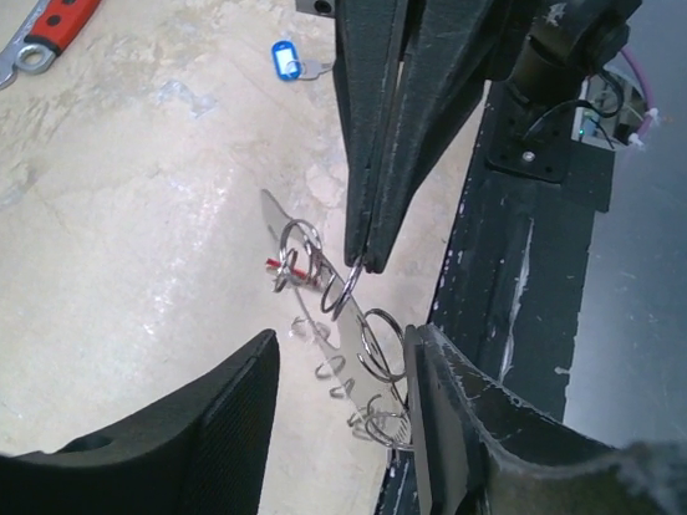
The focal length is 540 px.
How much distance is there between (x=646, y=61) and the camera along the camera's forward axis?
510 mm

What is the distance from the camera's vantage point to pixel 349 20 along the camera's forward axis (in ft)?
0.416

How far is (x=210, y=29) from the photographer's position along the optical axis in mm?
527

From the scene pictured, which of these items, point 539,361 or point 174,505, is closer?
point 174,505

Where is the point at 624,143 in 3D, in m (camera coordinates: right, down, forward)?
(0.257, -0.104, 0.472)

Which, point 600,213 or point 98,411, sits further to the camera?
point 600,213

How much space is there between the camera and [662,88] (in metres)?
0.498

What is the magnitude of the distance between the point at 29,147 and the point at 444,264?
1.214 feet

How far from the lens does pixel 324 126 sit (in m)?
0.485

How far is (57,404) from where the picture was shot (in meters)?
0.395

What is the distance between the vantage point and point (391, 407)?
0.394m

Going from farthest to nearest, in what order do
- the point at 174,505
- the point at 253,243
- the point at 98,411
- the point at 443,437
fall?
the point at 253,243 → the point at 98,411 → the point at 443,437 → the point at 174,505

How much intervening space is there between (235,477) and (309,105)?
0.432m

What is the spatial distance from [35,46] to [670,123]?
0.597m

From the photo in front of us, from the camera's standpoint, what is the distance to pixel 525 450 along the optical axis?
0.233 ft

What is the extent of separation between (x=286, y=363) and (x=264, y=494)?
0.293 ft

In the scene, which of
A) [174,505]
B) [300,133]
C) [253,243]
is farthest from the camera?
[300,133]

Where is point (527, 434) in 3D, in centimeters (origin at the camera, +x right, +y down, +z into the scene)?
(2.8, 2.7, 7.9)

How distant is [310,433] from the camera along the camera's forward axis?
1.271 ft

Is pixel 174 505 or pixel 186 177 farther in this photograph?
pixel 186 177

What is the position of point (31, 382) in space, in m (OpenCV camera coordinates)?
(-0.224, 0.090, 0.401)

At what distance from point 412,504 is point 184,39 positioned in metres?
0.457

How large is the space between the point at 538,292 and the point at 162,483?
39.4cm
